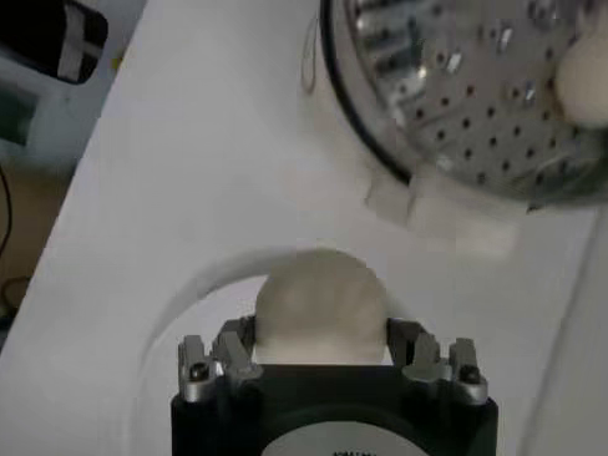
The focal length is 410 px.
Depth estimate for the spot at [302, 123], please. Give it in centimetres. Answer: about 46 cm
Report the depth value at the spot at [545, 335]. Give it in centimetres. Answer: about 50 cm
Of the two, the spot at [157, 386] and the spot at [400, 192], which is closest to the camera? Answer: the spot at [400, 192]
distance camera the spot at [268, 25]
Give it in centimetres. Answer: about 46 cm
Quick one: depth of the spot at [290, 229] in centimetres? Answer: about 46 cm
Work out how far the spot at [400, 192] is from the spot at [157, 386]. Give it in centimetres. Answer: about 31 cm
